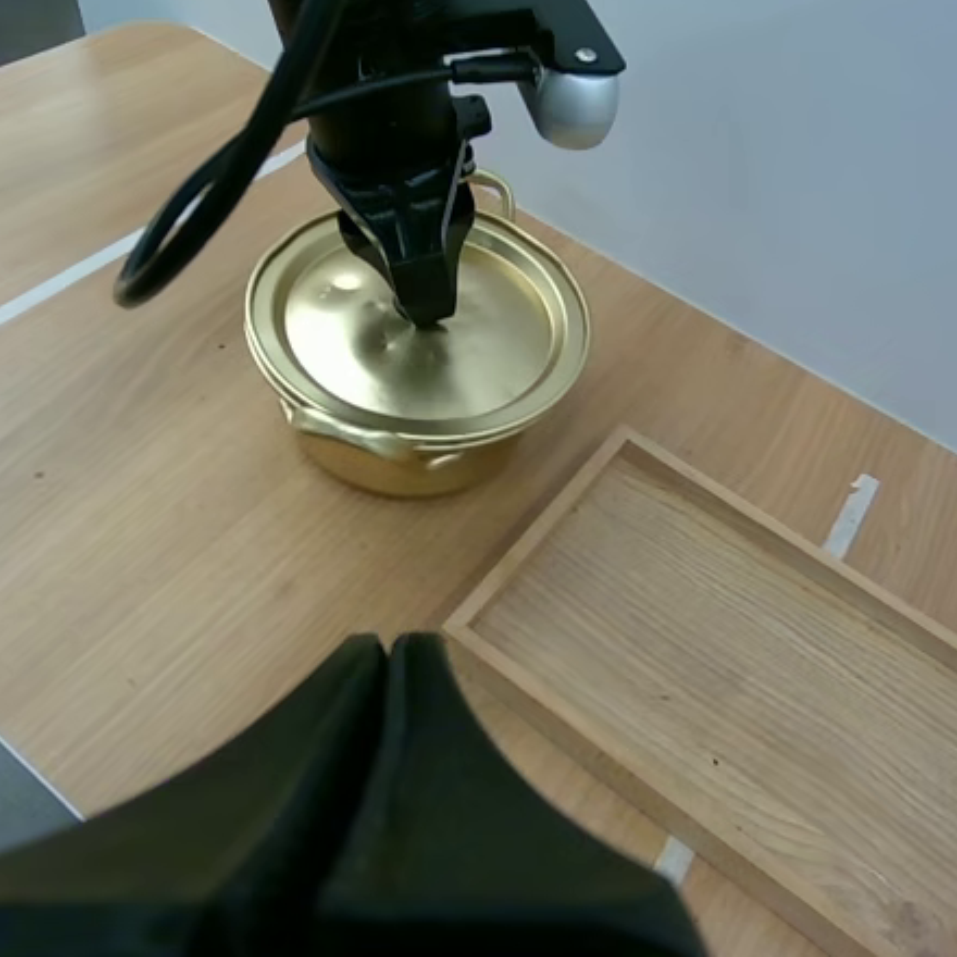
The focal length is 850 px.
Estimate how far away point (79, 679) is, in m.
0.353
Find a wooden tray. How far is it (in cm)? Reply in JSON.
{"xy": [866, 771], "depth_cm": 37.2}
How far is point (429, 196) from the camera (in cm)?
32.5
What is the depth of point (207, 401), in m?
0.458
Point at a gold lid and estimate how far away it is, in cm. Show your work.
Location: (466, 381)
Opposite edges: (246, 331), (588, 326)
Size in pixels = sqrt((588 - 246)^2 + (331 - 326)^2) = 342 px
True size ≈ 16.7 cm
Distance = focal length * true size / size in pixels = 850 * 16.7 / 342 = 41.5 cm
